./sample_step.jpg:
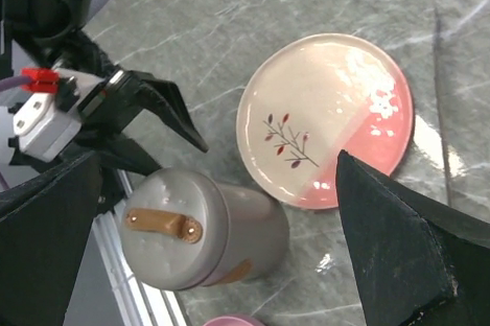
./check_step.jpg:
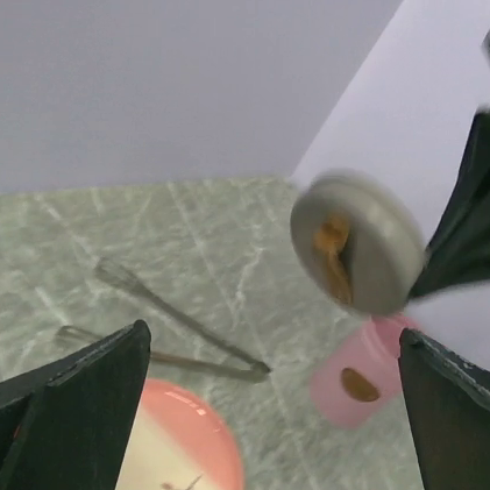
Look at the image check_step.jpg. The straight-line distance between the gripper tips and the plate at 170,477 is thirty-nine centimetres.
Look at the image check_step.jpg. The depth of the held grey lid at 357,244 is twenty-eight centimetres.
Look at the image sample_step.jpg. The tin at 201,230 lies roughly twenty-one centimetres from the fingertips.
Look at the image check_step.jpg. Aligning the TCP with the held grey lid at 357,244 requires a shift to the right.
